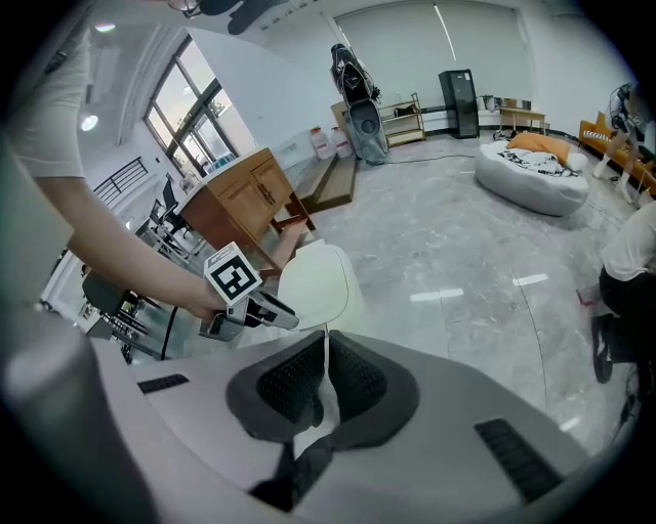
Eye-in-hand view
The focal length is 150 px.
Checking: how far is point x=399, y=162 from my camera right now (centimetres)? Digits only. 165
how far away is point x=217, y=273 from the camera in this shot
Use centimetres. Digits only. 20
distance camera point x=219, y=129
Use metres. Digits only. 2.66
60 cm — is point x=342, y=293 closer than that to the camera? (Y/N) Y.
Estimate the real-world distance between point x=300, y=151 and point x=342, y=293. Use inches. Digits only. 125
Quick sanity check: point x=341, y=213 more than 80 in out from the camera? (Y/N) N.
